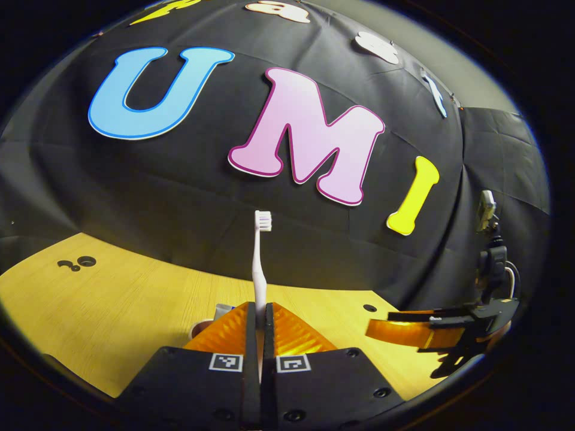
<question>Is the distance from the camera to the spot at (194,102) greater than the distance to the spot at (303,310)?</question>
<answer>no</answer>
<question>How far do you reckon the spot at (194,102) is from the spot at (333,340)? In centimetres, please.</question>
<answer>roughly 62.3 cm</answer>
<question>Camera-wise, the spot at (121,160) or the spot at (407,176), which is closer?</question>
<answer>the spot at (121,160)</answer>
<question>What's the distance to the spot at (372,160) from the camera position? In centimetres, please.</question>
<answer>roughly 45.0 cm</answer>
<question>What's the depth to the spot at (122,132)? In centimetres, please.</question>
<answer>roughly 24.4 cm</answer>
